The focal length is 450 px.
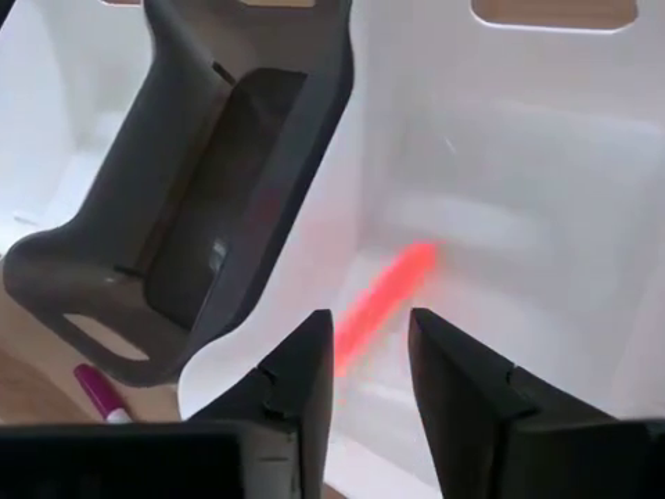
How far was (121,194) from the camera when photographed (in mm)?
272

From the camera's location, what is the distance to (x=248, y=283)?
0.561 feet

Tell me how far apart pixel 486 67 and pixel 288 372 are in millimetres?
178

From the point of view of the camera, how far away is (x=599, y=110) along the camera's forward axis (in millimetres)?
189

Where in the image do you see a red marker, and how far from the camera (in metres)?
(383, 294), 0.215 metres

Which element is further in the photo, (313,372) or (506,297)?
(506,297)

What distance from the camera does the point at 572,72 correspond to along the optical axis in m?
0.180

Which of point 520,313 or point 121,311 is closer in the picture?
point 520,313

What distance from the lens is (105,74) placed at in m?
0.368

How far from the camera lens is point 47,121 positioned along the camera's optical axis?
354mm

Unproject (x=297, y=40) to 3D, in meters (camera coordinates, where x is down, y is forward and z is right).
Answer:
(-0.119, 0.255, -0.020)

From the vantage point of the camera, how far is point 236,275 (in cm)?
17.3

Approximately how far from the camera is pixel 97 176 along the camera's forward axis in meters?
0.261

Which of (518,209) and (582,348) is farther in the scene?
(518,209)

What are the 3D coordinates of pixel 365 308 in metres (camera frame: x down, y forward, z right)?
(0.028, 0.215, 0.016)

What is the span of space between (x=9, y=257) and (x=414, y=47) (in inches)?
8.91

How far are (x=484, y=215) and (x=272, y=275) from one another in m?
0.103
